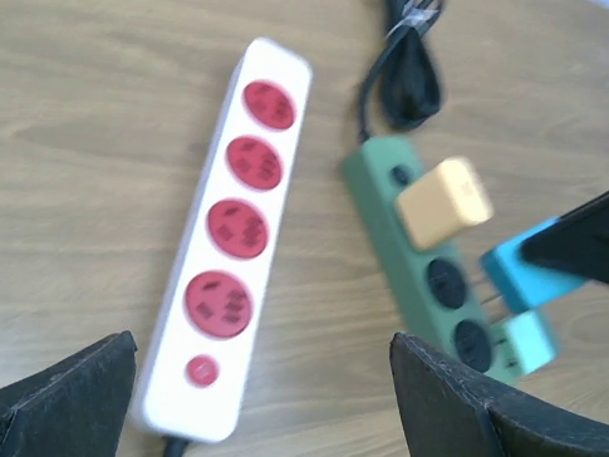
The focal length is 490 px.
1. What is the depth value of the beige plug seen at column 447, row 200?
around 28.9 cm
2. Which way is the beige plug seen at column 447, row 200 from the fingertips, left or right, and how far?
10.4 cm to the right
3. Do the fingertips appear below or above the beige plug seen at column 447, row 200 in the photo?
below
